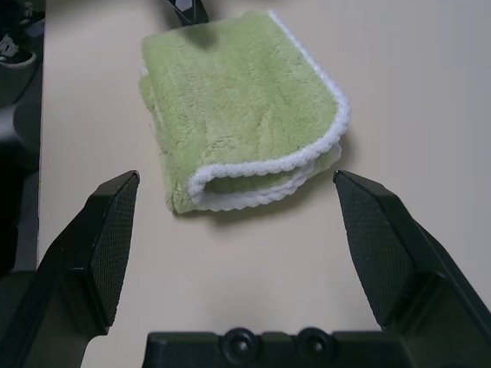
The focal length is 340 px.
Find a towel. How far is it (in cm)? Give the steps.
Position in the image: (250, 117)
Opposite edges: (154, 132), (339, 89)
Size in pixels = √((339 - 154)² + (132 - 89)²) = 190 px
Physical size ≈ 13.3 cm
Distance = focal length · physical size / size in pixels = 340 · 13.3 / 190 = 23.8 cm
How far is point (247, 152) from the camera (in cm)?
22.2
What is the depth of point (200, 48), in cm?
27.4
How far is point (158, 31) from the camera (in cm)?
32.1
